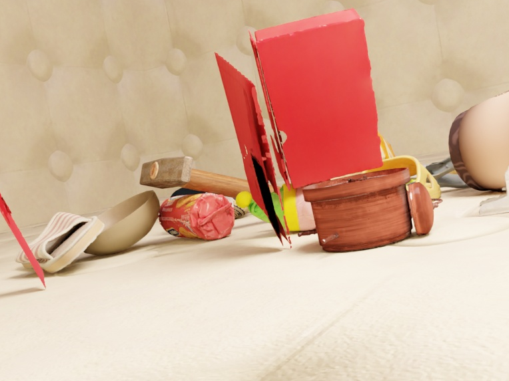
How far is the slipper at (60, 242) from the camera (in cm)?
93.5
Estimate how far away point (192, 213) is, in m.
0.954
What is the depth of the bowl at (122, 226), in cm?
100.5
